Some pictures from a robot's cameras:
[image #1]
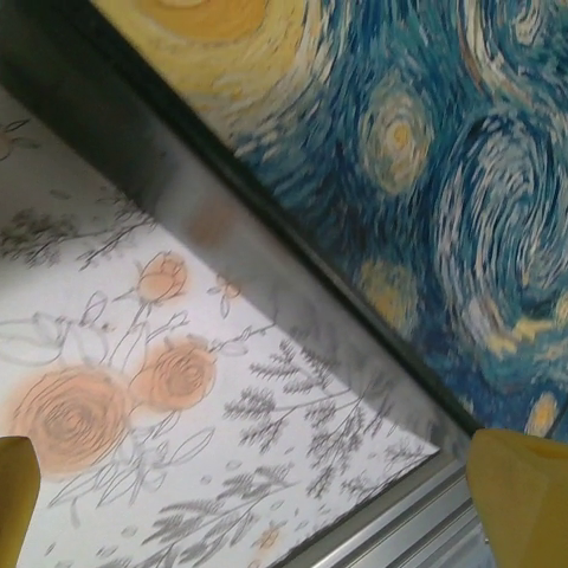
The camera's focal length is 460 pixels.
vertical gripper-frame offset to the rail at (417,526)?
down by 182mm
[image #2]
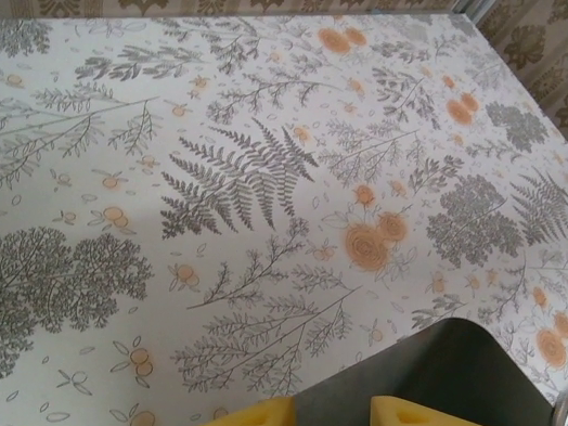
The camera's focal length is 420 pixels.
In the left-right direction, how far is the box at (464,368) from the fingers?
right by 39mm
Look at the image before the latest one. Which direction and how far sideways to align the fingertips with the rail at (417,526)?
right by 104mm
